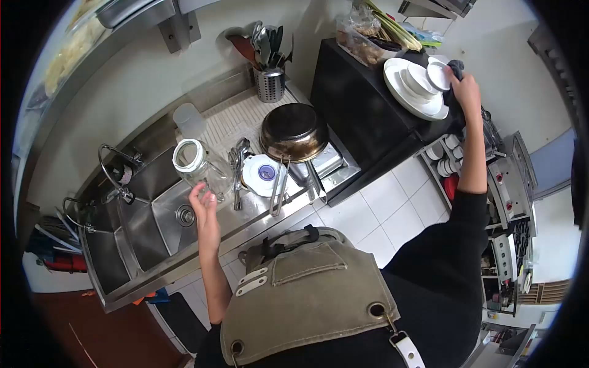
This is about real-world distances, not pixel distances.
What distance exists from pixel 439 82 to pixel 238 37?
0.56m

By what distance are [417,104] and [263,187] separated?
514mm

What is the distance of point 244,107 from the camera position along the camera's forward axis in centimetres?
71.0

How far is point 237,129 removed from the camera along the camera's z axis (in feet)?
2.22

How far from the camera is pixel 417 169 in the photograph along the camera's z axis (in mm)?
1581

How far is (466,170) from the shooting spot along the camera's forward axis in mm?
249

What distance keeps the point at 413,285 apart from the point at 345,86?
2.484ft

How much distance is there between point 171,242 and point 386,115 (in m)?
1.20

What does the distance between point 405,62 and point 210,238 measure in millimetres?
790

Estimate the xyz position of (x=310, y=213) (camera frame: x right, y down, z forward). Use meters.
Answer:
(0.091, 0.240, 1.428)

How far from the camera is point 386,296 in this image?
0.19m

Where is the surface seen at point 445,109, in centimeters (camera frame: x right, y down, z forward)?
(42.8, -21.3, 39.4)

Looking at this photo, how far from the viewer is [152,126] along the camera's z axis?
634mm

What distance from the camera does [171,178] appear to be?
81.1 cm

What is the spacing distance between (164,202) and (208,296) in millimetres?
798

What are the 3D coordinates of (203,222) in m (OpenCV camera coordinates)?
(-0.171, 0.073, 0.303)

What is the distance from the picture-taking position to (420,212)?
148.2 centimetres

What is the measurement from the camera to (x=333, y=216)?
1.45 metres
